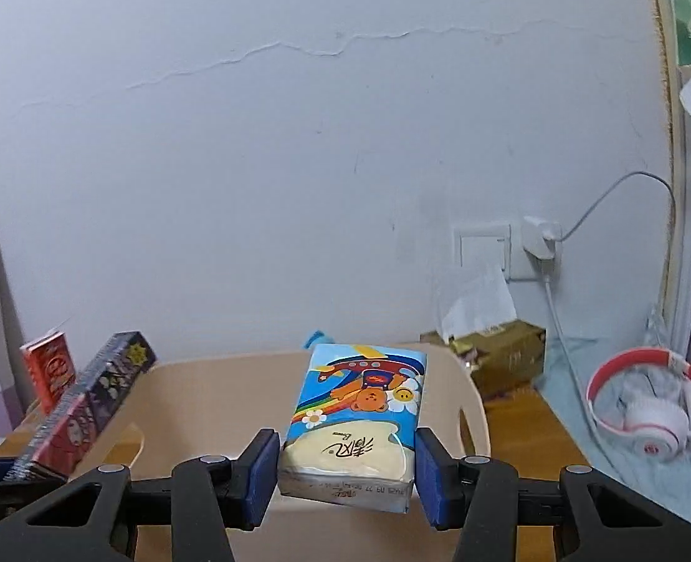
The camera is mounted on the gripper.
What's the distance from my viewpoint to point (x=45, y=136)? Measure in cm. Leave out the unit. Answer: 63.7
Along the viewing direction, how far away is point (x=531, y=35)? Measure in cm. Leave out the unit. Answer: 59.0
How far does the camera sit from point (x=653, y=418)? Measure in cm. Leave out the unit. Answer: 44.5
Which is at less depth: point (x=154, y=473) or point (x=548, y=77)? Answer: point (x=154, y=473)
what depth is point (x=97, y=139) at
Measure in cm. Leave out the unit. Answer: 64.2
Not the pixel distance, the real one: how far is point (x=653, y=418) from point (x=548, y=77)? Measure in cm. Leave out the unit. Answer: 49.8
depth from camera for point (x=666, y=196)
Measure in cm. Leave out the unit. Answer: 64.6
